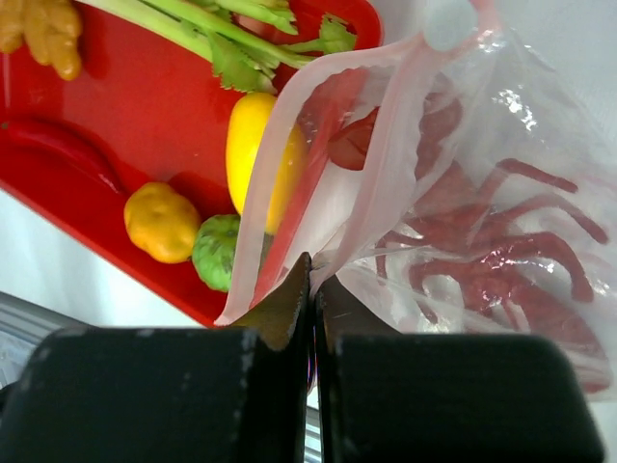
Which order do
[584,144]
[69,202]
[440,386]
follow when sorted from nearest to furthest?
[440,386] → [584,144] → [69,202]

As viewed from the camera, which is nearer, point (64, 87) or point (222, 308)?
point (222, 308)

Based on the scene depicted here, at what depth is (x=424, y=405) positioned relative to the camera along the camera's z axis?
3.2 cm

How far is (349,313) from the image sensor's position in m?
0.096

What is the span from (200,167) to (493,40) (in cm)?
28.3

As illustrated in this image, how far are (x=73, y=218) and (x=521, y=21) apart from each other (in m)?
0.434

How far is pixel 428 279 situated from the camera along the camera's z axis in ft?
1.007

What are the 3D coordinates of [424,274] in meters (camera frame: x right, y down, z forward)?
(0.091, 0.033, 0.307)

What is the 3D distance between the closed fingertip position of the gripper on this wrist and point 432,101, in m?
0.212

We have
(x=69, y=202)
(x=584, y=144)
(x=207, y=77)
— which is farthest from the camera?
(x=69, y=202)

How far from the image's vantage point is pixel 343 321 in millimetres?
91

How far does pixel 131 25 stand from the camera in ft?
1.195

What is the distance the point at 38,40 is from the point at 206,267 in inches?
11.63

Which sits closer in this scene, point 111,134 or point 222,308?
point 222,308

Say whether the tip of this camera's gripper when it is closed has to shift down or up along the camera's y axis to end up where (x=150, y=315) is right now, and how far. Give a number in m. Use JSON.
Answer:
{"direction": "down", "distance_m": 0.093}

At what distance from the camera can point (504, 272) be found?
295mm

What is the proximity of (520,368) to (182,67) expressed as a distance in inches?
15.54

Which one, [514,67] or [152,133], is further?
[152,133]

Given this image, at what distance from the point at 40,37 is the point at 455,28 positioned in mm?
397

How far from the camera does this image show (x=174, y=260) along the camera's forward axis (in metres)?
0.368

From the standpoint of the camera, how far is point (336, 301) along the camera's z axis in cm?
10.6

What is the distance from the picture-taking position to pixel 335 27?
11.11 inches

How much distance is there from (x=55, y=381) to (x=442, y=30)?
31.6cm

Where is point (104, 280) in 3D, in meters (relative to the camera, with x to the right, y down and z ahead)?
(-0.286, 0.063, 0.515)

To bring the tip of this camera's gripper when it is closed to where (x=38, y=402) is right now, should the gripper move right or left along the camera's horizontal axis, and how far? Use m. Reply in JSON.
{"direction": "left", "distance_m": 0.022}

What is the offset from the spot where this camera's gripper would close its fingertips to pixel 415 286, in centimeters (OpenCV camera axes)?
(8.4, 2.6, 15.7)

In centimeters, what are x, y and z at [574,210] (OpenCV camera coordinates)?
(19.2, -1.7, 27.4)
